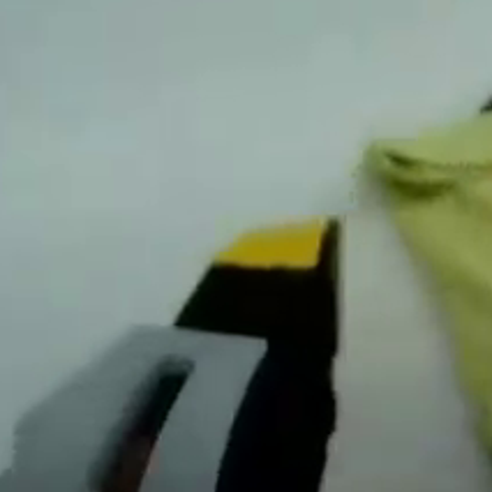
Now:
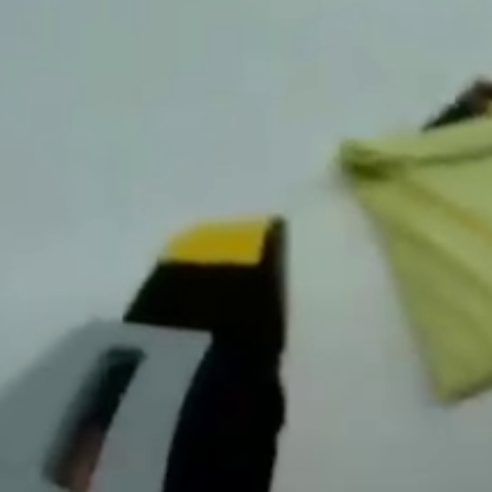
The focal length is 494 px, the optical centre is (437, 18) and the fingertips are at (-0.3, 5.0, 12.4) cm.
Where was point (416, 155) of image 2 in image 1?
[480, 163]
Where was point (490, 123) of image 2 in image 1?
out of view
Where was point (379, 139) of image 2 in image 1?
[425, 132]
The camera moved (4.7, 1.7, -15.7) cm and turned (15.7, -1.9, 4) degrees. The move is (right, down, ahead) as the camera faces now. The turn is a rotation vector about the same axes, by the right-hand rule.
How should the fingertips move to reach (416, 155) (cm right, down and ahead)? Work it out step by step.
In image 1: (480, 163)
Lens distortion: small
Without the rotation = (480, 163) rotated by (-15.7, 1.9, -4) degrees = (520, 324)
Disparity in y = 324 - 155 = 169 px
Pixels from centre = 324 - 18 = 306 px
Depth = (focal length * move down - pixels from centre * move ahead) / disparity = (494 * 1.7 - 306 * (-15.7)) / 169 = (839.8 - (-4804.2)) / 169 = 5644 / 169 = 33.4 cm
Right of the camera ~ -1.4 cm
Down from the camera ~ 9.5 cm
Offset = (right, down, depth) - fingertips = (-1.4, 9.5, 33.4) - (-0.3, 5.0, 12.4) = (-1.1, 4.5, 21.0) cm
Would closing now pinch that exact spot? no
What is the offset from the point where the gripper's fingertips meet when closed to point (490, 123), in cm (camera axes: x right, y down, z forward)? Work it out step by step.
In image 1: out of view, so can't triangulate
Depth by eye ~ 38.3 cm
Right of the camera ~ 4.2 cm
Down from the camera ~ 8.3 cm
Offset = (right, down, depth) - fingertips = (4.2, 8.3, 38.3) - (-0.3, 5.0, 12.4) = (4.5, 3.3, 25.9) cm
Would closing now pinch that exact spot? no
